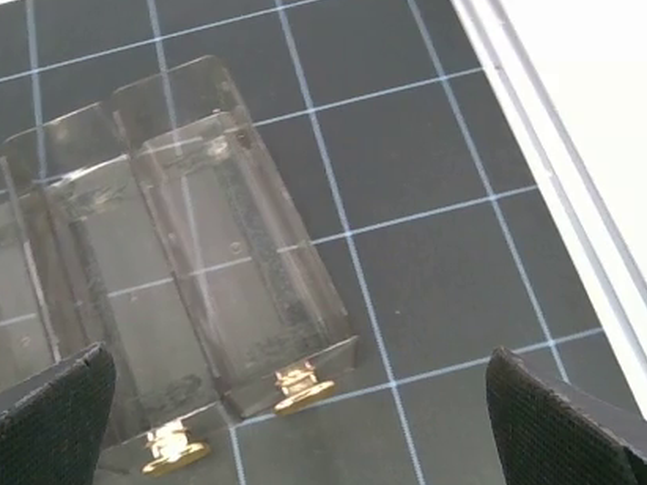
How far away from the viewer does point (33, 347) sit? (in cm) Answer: 40.5 centimetres
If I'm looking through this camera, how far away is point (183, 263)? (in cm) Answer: 42.4 centimetres
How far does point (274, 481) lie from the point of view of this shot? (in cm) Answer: 36.0 centimetres
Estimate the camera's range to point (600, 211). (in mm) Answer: 424 millimetres
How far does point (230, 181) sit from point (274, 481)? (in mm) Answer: 211 millimetres
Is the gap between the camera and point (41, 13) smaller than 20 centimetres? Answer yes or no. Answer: no
